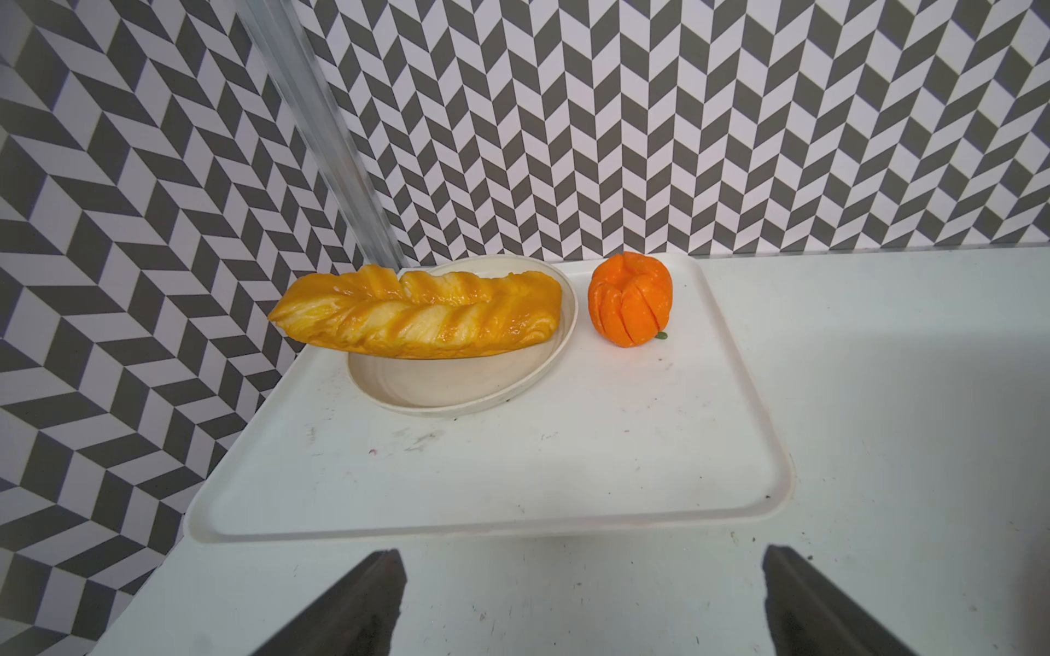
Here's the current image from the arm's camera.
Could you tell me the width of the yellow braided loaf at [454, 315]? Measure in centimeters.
6.9 cm.

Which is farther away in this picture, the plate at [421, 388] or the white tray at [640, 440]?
The plate.

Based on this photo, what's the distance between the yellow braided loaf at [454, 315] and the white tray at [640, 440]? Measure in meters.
0.158 m.

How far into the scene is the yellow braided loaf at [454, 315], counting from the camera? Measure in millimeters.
279 mm.

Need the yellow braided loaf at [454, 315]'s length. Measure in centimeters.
21.9 cm.

